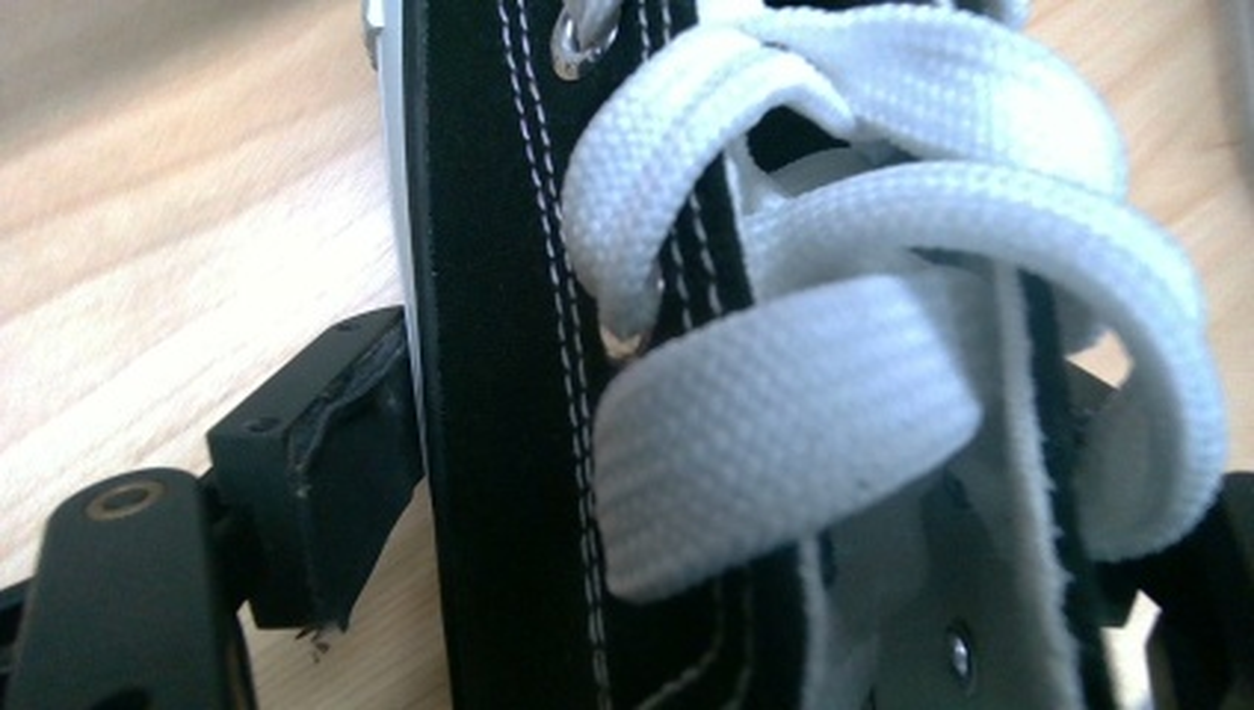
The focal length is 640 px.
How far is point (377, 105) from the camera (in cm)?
13.1
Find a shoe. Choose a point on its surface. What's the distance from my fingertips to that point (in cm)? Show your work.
Where the fingertips would meet: pixel (655, 327), depth ≈ 10.8 cm
Shoe: pixel (776, 241), depth ≈ 6.0 cm
Forward = object depth - fingertip depth = 6.0 - 10.8 = -4.8 cm
Right of the fingertips ≈ 0.9 cm
Down from the fingertips ≈ -0.6 cm
Straight-line distance = √(forward² + right² + down²) = √((-4.8)² + 0.9² + (-0.6)²) = 4.9 cm
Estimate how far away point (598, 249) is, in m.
0.063
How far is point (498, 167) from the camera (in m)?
0.081
